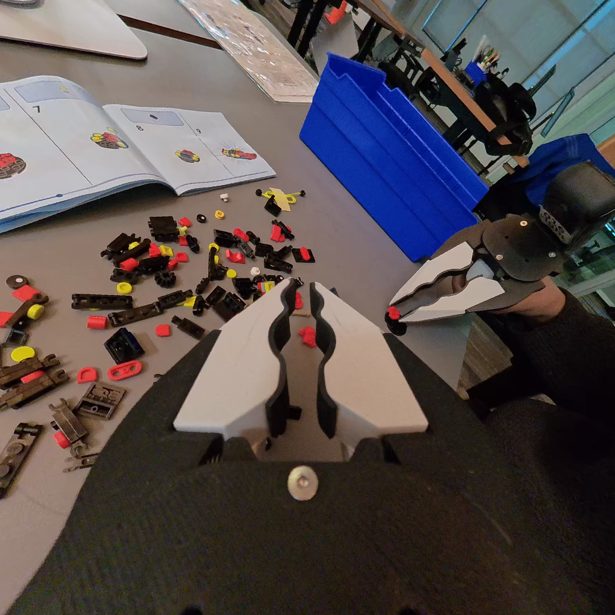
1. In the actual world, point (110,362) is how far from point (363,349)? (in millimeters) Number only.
146
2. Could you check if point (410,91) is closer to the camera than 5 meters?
yes
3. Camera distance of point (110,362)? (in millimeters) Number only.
148
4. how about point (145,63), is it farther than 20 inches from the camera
no
